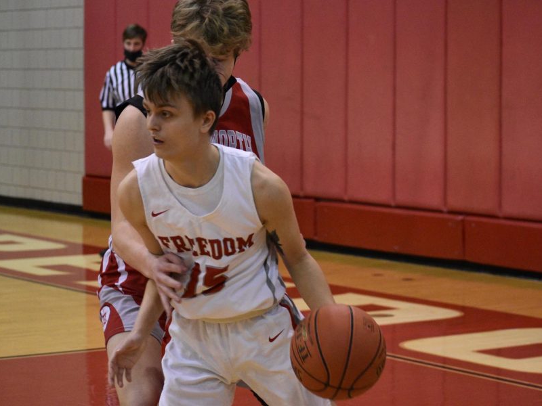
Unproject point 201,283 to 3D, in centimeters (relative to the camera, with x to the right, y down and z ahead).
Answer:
(-17, 20, 492)

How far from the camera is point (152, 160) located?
499 cm

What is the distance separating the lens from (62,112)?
72.0ft

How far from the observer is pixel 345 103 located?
52.4 ft

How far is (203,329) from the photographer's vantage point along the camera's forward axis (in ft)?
16.6

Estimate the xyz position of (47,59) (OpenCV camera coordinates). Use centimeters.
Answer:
(-247, -160, 2225)

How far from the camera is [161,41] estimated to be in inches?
749

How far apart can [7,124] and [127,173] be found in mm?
18154

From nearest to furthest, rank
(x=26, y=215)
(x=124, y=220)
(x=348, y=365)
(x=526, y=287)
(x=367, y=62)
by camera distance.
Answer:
(x=348, y=365) → (x=124, y=220) → (x=526, y=287) → (x=367, y=62) → (x=26, y=215)

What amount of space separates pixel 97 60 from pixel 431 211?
6.64 metres

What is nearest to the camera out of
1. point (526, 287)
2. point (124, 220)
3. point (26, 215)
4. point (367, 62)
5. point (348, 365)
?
point (348, 365)

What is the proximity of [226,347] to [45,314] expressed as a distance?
6519 millimetres

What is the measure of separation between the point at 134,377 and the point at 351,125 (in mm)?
10507

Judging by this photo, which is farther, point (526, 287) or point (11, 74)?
point (11, 74)

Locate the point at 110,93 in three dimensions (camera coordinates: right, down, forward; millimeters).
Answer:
(-1316, -905, 16493)

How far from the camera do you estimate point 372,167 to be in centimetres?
1569

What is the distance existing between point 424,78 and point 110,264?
9.07 metres

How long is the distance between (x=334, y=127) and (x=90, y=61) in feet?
17.7

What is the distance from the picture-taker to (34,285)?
13.3m

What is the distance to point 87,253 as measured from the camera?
16070 mm

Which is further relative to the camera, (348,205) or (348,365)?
(348,205)

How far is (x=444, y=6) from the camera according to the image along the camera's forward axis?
14.5 m

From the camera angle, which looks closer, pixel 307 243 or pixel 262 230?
pixel 262 230
